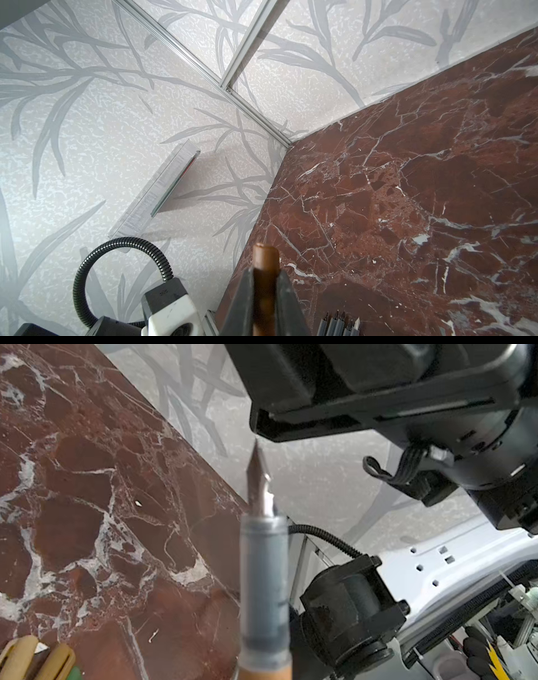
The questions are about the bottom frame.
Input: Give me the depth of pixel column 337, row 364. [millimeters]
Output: 99 mm
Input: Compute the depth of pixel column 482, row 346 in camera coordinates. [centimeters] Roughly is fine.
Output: 9 cm
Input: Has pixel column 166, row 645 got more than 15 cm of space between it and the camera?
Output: yes
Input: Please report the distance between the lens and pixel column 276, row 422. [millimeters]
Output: 157 mm
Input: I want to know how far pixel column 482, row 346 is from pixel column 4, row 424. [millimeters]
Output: 417 mm
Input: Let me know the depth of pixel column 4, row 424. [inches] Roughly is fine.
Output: 15 in
